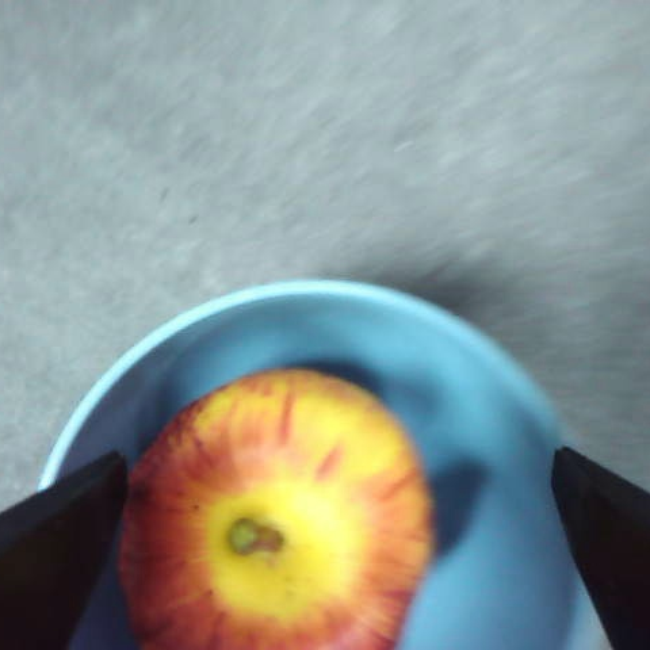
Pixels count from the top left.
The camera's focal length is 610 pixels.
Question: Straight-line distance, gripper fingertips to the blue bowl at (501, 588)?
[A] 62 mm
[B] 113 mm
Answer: A

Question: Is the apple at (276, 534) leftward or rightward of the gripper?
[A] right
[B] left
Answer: B

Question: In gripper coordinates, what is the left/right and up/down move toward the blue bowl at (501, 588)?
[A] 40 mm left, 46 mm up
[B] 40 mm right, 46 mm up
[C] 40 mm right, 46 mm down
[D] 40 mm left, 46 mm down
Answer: C

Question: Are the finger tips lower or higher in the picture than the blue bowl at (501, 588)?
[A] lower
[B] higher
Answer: B

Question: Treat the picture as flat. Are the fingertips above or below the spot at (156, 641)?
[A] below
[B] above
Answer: B

